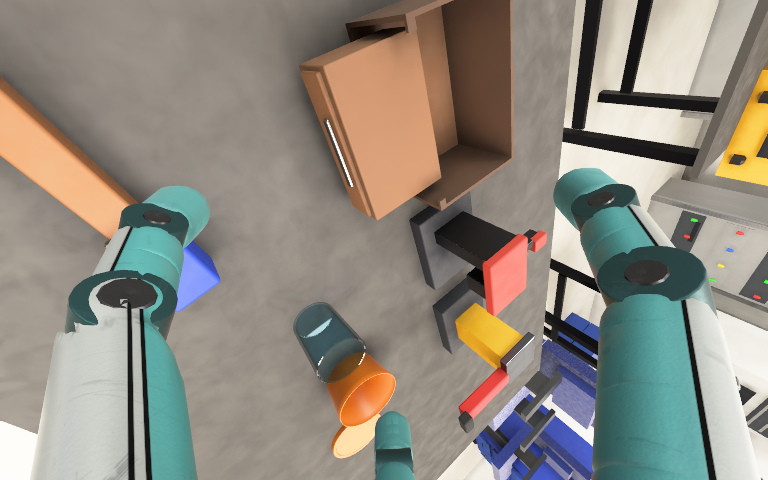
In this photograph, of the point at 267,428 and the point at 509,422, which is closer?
the point at 267,428

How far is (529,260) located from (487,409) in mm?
554

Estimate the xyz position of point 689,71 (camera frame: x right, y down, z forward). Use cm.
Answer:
(261.7, -144.3, 273.9)

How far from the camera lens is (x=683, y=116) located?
3047mm

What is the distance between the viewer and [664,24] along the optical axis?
214.4 centimetres

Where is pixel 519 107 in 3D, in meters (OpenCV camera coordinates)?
(0.208, -0.203, 0.490)

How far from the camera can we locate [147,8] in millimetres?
218

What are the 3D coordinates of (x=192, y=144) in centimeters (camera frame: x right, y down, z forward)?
(-15.9, -7.9, 26.5)

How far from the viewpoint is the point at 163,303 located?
7.1 cm

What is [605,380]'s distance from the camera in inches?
2.27

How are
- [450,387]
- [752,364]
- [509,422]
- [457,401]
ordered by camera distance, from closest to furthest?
[450,387] < [457,401] < [509,422] < [752,364]

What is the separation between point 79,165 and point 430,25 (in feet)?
1.101

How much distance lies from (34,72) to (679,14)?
3.356 metres

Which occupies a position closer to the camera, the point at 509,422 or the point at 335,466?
the point at 335,466

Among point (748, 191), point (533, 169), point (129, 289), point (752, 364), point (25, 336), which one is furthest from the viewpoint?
point (748, 191)

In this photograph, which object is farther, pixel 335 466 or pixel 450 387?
pixel 450 387

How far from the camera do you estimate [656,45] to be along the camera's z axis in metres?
2.200

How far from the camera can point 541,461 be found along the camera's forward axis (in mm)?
2307

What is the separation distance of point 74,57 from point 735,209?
4.732 metres

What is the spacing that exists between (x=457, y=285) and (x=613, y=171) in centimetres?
281.3

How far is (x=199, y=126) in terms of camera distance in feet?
0.863

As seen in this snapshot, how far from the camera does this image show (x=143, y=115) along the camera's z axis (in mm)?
240

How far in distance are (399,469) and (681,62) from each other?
3.722 meters
